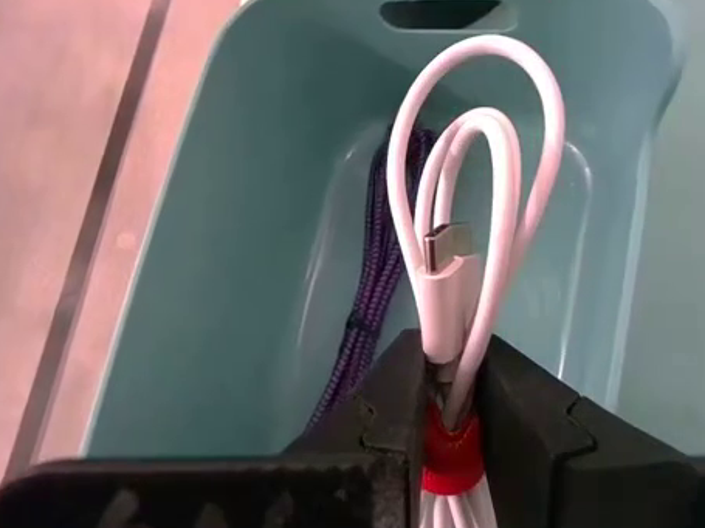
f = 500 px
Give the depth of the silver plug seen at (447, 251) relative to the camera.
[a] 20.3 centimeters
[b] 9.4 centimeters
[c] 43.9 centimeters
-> b
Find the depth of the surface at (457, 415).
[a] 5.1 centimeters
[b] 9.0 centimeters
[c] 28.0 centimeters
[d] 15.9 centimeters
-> b
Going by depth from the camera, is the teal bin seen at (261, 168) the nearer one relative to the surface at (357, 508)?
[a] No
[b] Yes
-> a
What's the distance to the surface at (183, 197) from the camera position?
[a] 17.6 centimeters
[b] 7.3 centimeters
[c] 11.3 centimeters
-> a
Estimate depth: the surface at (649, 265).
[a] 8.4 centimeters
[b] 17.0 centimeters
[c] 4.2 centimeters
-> b
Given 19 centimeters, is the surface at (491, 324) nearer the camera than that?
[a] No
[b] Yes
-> b
